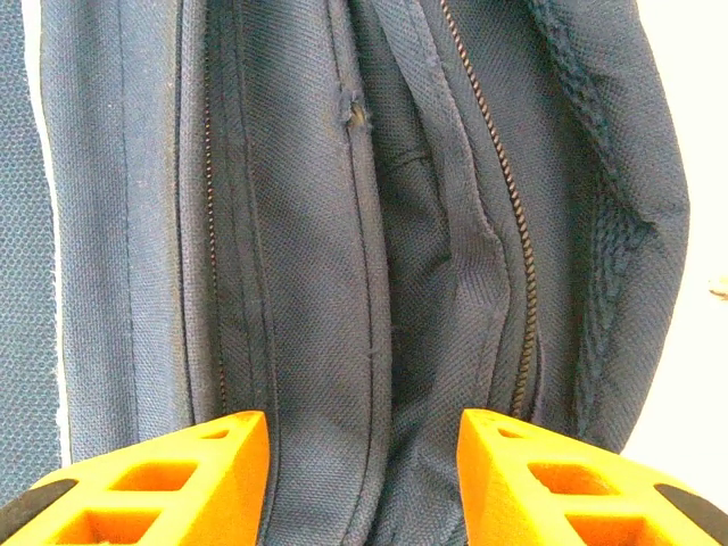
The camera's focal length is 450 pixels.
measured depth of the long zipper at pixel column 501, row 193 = 93 millimeters
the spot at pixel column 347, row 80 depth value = 94 millimeters
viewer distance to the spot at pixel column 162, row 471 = 72 millimeters
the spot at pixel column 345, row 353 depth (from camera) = 100 millimeters
